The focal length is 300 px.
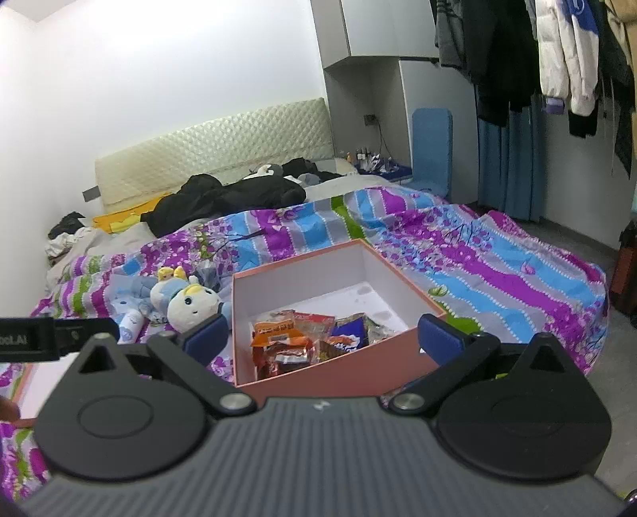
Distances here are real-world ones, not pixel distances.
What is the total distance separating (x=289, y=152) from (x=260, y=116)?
0.35 meters

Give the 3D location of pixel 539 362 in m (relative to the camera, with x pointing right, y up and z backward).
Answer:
(0.067, -0.036, -0.068)

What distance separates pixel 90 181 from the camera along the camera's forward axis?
1731 mm

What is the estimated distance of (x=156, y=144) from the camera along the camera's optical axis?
5.822ft

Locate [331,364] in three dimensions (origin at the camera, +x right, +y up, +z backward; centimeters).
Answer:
(1.0, -15.0, -35.2)

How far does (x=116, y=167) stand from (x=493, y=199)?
119.05 inches

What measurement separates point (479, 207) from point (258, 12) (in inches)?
97.24

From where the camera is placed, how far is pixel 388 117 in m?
2.05

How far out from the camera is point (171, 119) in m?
1.81

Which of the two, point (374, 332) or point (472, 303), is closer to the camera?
point (374, 332)

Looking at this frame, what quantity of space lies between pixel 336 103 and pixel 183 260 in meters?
1.79

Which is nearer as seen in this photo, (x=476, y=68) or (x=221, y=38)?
(x=476, y=68)

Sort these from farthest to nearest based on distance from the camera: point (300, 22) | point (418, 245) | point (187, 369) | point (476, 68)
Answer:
point (300, 22)
point (476, 68)
point (418, 245)
point (187, 369)

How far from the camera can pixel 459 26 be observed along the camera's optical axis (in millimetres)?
1094

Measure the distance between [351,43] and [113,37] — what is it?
1836 mm

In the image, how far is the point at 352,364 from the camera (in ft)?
1.19

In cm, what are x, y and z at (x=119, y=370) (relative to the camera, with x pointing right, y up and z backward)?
(-5.3, -3.2, -5.8)

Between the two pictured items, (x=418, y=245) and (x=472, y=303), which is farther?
(x=418, y=245)

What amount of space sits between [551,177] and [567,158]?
22.6 centimetres

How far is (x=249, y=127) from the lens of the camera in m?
1.95

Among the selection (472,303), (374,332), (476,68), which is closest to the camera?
(374,332)

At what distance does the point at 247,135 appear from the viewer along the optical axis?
1962 millimetres

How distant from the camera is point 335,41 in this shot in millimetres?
1636
